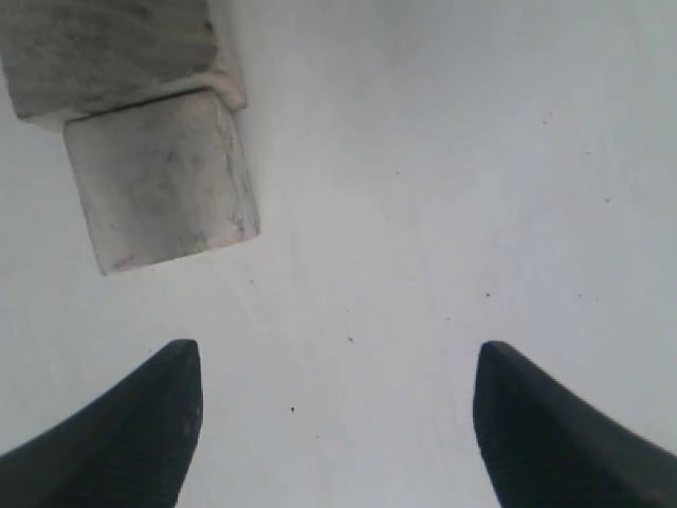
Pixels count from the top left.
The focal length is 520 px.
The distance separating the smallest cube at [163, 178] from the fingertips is 6.3 centimetres.
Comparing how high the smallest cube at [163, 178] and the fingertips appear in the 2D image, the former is higher.
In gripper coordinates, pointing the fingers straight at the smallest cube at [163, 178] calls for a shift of 4.2 centimetres left and 3.9 centimetres up.
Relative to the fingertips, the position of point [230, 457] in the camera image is lower.
